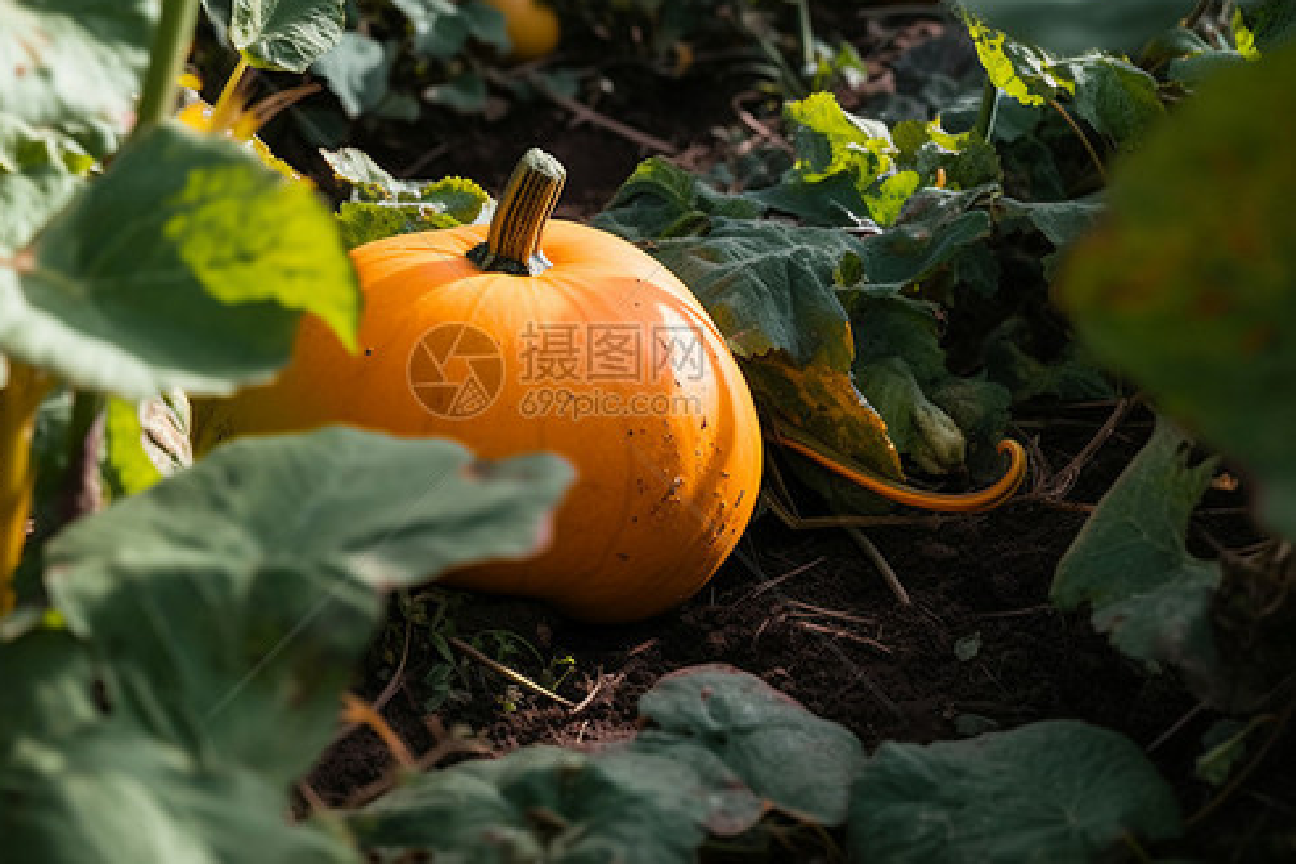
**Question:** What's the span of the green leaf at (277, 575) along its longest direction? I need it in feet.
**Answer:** 0.6

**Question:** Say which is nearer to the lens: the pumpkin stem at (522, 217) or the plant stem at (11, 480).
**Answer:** plant stem

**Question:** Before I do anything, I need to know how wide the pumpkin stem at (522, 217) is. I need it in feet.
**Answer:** 0.1

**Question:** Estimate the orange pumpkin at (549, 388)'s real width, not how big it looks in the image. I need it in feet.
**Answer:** 0.8

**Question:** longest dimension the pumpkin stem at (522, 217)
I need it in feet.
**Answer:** 0.2

